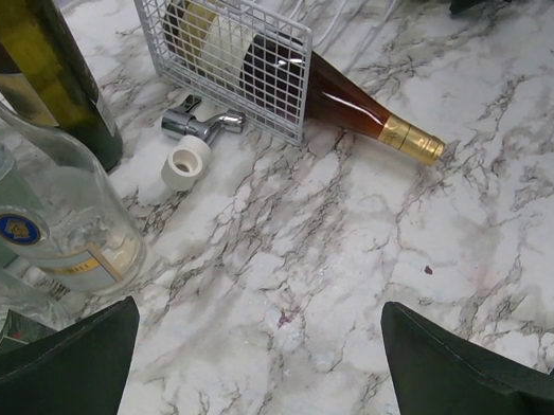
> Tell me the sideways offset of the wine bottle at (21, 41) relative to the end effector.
7.1 inches to the left
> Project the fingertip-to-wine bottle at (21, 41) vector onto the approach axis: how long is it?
9.1 inches
